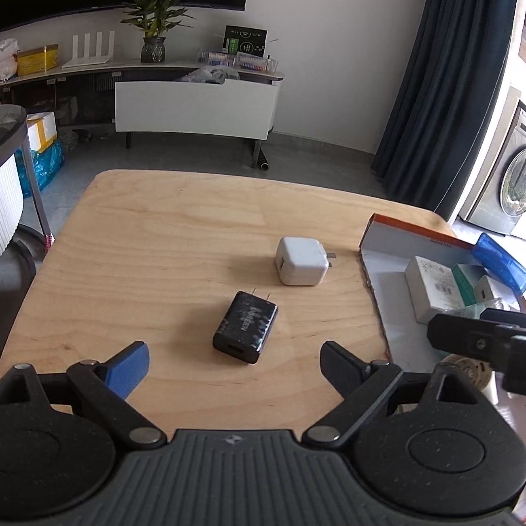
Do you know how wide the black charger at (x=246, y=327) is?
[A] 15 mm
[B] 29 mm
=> [B]
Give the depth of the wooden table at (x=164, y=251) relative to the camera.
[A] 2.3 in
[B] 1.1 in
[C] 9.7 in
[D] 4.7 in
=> [C]
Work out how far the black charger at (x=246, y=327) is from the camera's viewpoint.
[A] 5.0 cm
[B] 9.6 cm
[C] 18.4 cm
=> [C]
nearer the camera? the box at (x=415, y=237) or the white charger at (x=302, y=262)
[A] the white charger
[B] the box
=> [A]
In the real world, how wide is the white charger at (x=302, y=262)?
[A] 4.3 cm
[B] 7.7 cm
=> [A]
